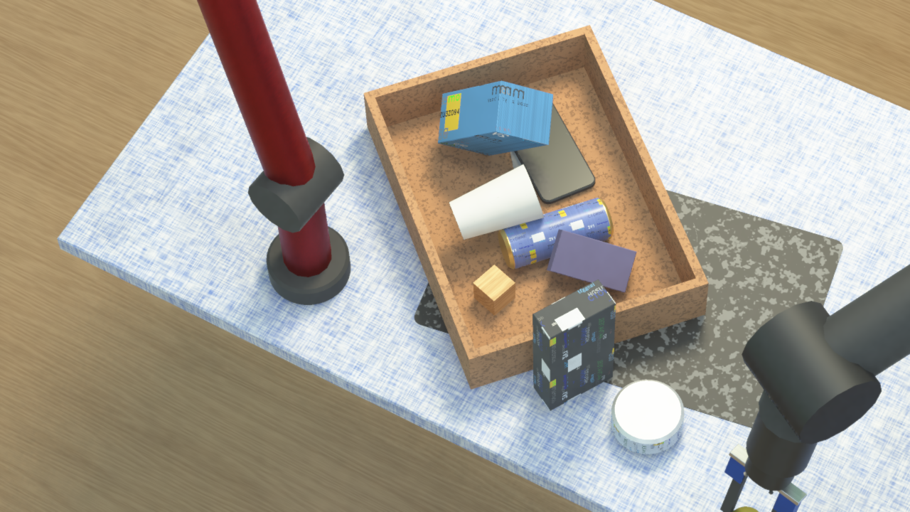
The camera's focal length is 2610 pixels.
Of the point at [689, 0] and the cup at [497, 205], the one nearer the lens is the cup at [497, 205].
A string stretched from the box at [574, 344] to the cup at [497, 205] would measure 0.2 m.
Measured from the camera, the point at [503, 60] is 3.3 m away.
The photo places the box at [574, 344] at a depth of 3.0 m.
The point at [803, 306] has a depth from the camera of 2.7 m.
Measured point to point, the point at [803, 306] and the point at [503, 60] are 0.7 m apart.
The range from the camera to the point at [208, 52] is 3.4 m.
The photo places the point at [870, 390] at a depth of 2.7 m.
